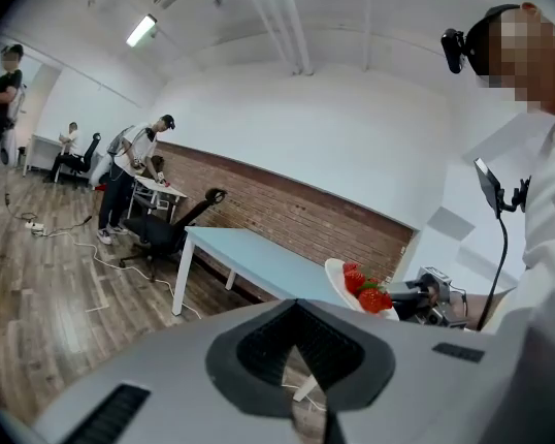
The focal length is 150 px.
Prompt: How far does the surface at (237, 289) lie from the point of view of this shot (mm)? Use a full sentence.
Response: The range from the camera to the surface at (237, 289) is 1714 mm.

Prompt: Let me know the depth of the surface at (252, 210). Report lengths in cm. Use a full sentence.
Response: The surface at (252, 210) lies at roughly 173.1 cm from the camera.

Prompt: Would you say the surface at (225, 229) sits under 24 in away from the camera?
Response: no

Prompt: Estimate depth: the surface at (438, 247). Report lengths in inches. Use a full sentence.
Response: The camera sees the surface at (438, 247) at a depth of 34.3 in.

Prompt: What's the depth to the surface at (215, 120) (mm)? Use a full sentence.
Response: The surface at (215, 120) appears at a camera distance of 1930 mm.

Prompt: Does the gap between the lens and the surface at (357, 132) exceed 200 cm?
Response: no

